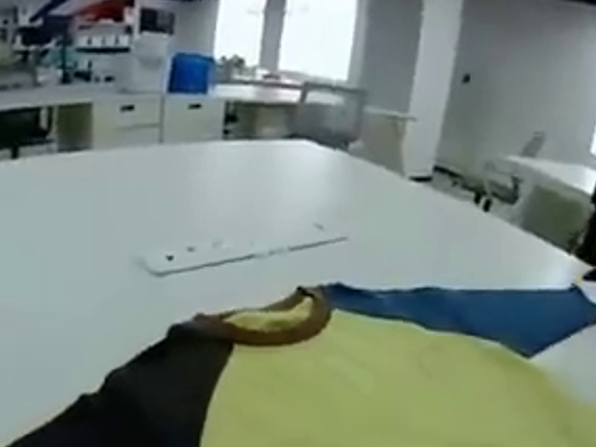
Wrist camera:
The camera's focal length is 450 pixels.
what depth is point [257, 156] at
3.4 feet
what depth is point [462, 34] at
16.2 feet
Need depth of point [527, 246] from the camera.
2.5 feet
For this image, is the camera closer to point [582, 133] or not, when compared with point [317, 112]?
No
